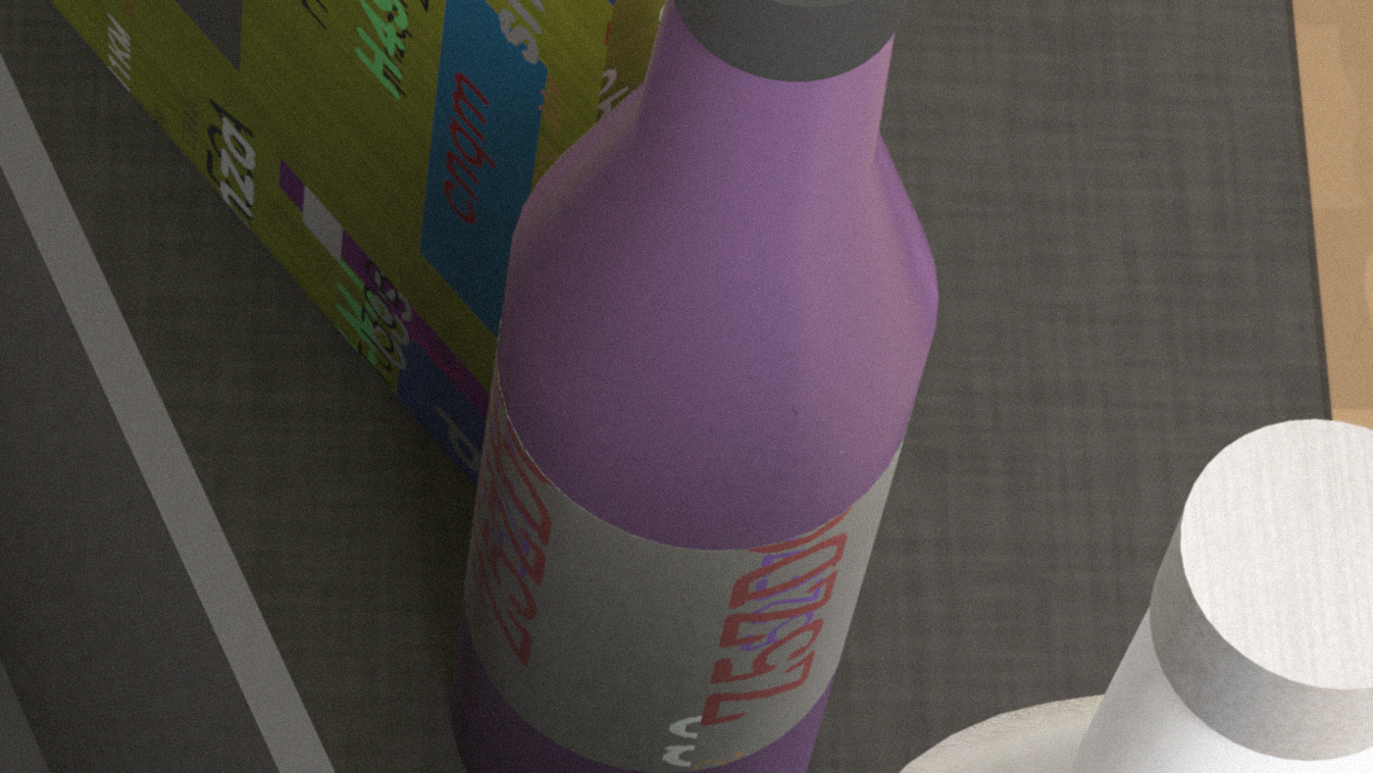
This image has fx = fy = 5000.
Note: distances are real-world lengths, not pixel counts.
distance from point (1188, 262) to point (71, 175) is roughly 19.3 cm
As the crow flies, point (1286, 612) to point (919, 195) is 37.8 cm.
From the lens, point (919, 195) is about 86.6 cm away.
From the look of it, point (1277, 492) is 49.9 cm from the camera.
